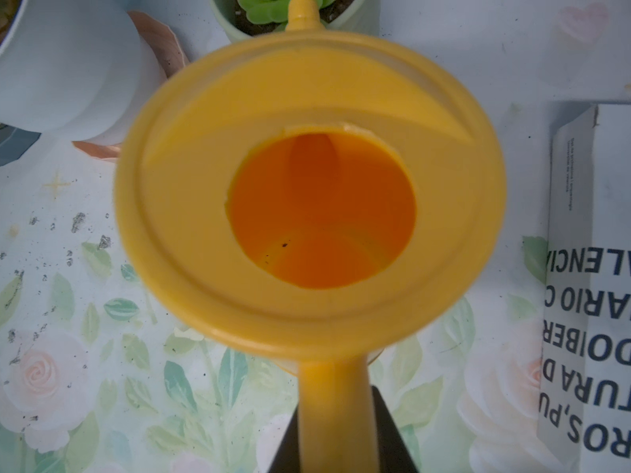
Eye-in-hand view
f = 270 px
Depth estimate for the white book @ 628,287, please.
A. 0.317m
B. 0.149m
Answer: B. 0.149m
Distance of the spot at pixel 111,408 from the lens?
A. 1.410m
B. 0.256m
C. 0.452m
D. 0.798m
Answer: B. 0.256m
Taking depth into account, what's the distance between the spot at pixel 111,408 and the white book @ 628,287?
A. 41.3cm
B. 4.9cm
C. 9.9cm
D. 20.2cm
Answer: A. 41.3cm
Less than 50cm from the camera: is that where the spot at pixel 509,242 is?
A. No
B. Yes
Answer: B. Yes
